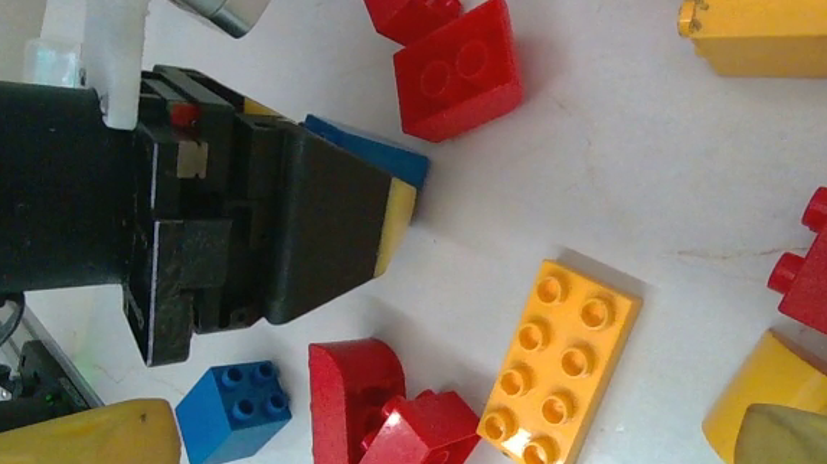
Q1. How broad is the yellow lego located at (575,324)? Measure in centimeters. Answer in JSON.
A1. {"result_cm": 3.2}

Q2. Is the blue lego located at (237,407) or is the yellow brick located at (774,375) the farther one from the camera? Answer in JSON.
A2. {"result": "blue lego"}

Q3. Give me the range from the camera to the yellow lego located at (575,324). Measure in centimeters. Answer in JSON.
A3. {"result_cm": 17.0}

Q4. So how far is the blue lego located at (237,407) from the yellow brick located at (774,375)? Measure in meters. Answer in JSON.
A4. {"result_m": 0.205}

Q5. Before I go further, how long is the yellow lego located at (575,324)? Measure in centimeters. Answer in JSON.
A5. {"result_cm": 6.2}

